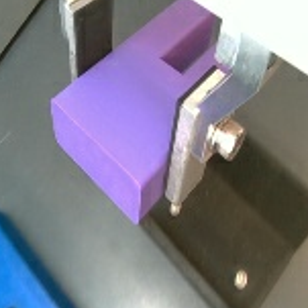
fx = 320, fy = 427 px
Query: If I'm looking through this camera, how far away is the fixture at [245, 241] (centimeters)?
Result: 29.6 cm
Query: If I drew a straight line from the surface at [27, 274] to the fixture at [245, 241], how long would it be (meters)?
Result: 0.198 m
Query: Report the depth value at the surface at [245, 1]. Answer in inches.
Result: 3.0 in
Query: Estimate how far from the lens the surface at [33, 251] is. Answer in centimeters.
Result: 32.4 cm
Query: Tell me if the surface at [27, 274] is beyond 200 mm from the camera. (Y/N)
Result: Y
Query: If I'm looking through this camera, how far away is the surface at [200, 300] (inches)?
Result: 11.5 in
